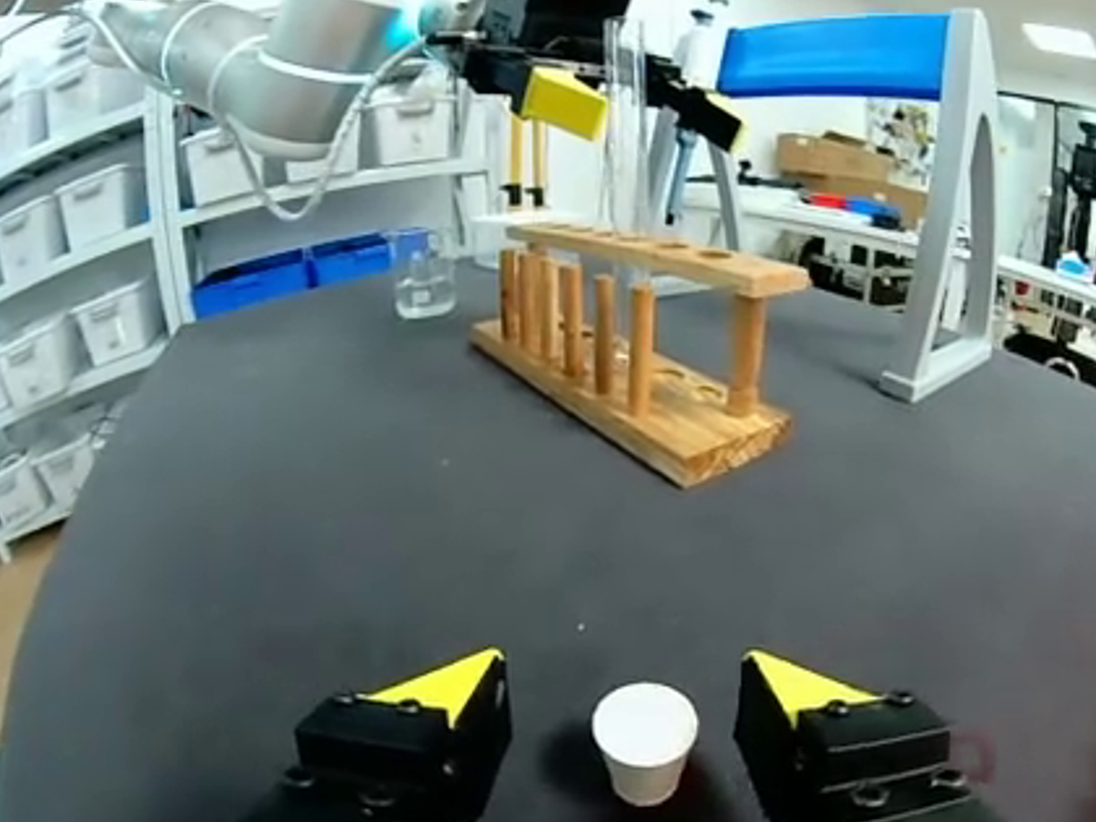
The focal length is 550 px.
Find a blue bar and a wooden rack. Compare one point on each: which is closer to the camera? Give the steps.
Blue bar: pixel (891, 58), depth: about 27.1 cm
Wooden rack: pixel (695, 426), depth: about 24.3 cm
Compare the depths: 24.3 < 27.1
Answer: wooden rack
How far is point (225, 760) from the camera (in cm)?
10.2
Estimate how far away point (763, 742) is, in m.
0.10
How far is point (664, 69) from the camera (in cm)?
27.4
